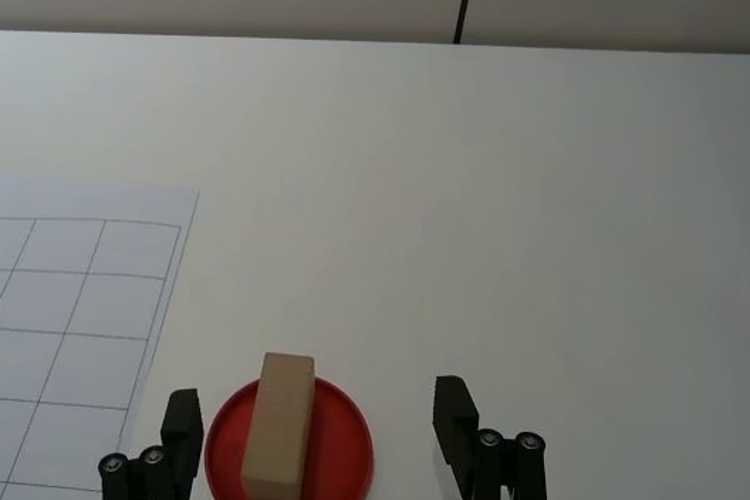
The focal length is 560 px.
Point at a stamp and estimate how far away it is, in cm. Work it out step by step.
Pixel: (279, 428)
Edges: (250, 426), (309, 434)
Size in pixels = √((309 - 250)² + (434 - 426)²) = 60 px
Actual size ≈ 2.1 cm
Distance = focal length × actual size / size in pixels = 560 × 2.1 / 60 = 19.6 cm
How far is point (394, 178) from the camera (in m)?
0.322
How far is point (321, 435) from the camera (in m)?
0.221
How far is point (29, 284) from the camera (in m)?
0.282
